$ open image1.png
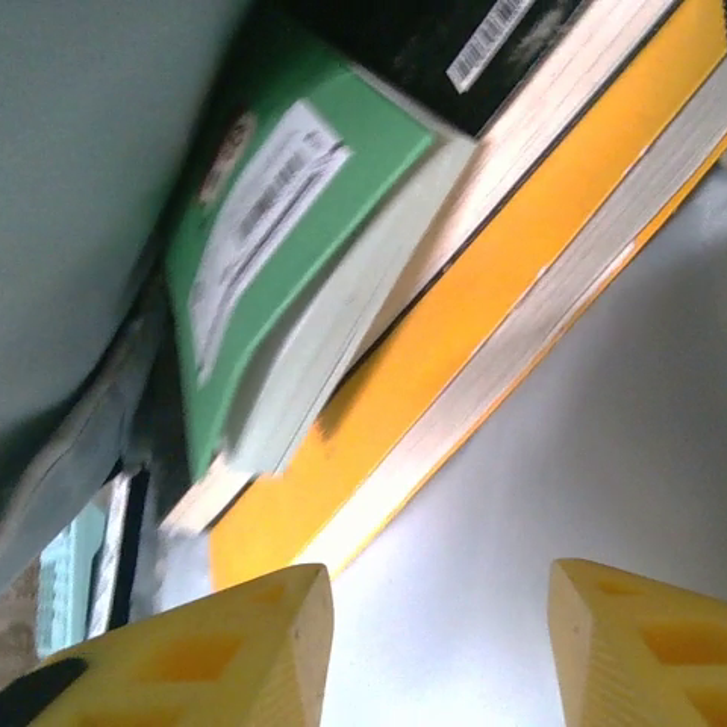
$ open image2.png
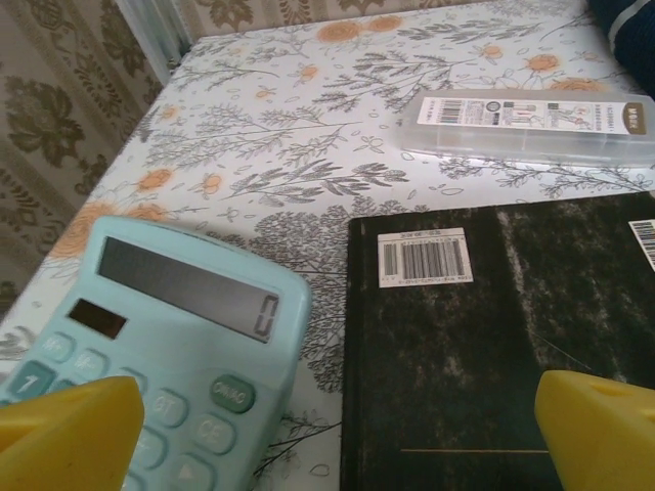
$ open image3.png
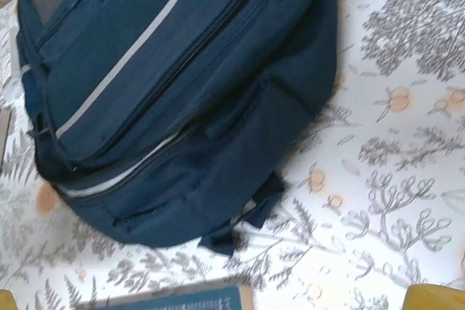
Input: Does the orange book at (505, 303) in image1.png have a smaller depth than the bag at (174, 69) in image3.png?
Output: yes
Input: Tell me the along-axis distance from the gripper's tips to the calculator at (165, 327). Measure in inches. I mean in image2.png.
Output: 2.5
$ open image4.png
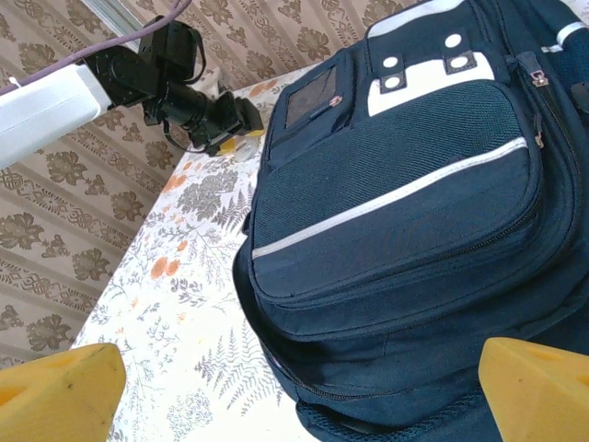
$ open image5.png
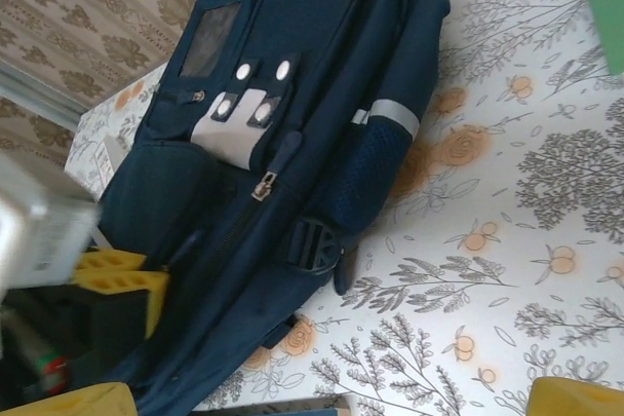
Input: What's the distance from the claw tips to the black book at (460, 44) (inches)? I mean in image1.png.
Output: 4.2
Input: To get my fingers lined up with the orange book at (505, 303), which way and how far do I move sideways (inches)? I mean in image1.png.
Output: right: 0.5
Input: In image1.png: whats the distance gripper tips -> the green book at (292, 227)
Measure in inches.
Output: 3.0
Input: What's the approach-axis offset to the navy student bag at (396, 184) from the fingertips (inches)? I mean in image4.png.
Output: 7.2
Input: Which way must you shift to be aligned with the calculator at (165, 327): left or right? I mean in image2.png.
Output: left
